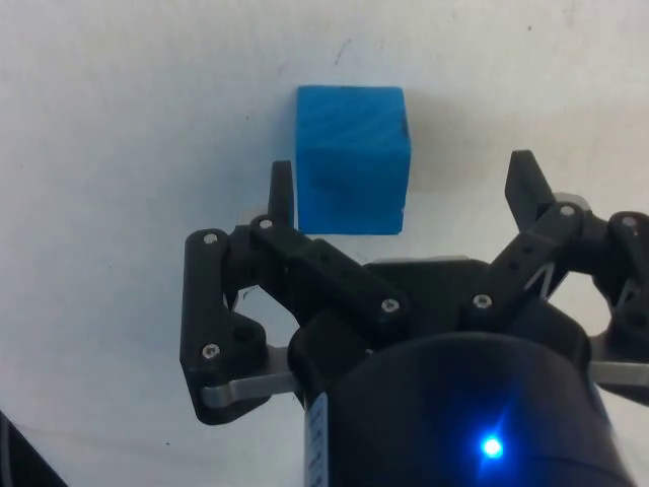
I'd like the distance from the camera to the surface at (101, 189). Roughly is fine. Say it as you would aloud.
three hundred thirty-six millimetres
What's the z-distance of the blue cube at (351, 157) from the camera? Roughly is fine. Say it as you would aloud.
two hundred fifty-seven millimetres
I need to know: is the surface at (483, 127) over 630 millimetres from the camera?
no
